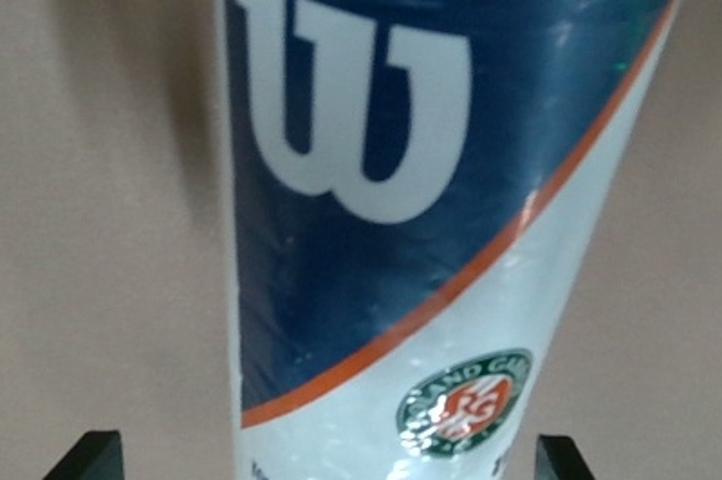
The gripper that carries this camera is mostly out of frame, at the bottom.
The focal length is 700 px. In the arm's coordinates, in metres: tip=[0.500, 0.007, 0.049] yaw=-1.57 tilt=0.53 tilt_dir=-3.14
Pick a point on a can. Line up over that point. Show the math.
Can: pixel (423, 203)
Spot straight below the gripper: (328, 474)
Offset right in the image: about 0.019 m
Offset up in the image: about 0.090 m
Image right, in the arm's axes = (cos(yaw), sin(yaw)) = (cos(-1.57), sin(-1.57)) = (0.001, -1.000)
Image up, in the arm's axes = (-sin(yaw), cos(yaw)) = (1.000, 0.001)
Move = offset right * image right + offset up * image up = 0.019 * (0.001, -1.000) + 0.090 * (1.000, 0.001) = (0.090, -0.019) m
Target = tip + move = (0.500, 0.007) + (0.090, -0.019) = (0.590, -0.012) m
Length of the move = sqrt(0.090^2 + (-0.019)^2) = 0.092 m
Lined up before moving (within 0.02 m)? 0.092 >= 0.02, so no
